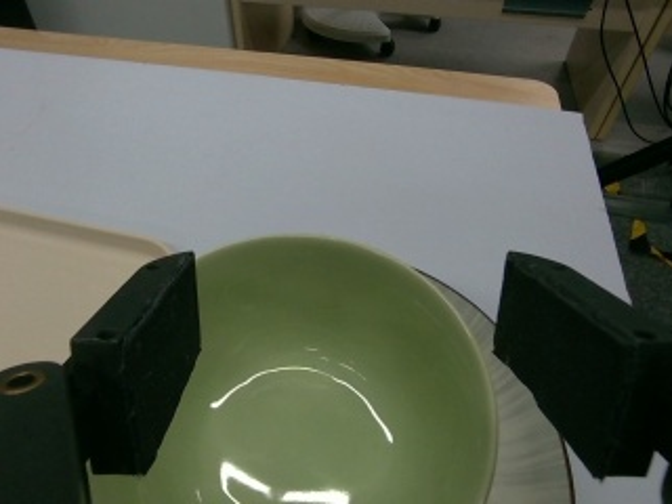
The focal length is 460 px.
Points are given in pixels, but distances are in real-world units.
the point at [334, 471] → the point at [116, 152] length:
28 cm
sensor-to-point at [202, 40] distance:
143 cm
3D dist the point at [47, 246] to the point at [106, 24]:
148 cm
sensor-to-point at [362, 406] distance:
19 cm
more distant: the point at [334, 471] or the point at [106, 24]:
The point at [106, 24]
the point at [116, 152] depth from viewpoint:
33 cm
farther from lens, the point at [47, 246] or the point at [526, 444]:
The point at [47, 246]
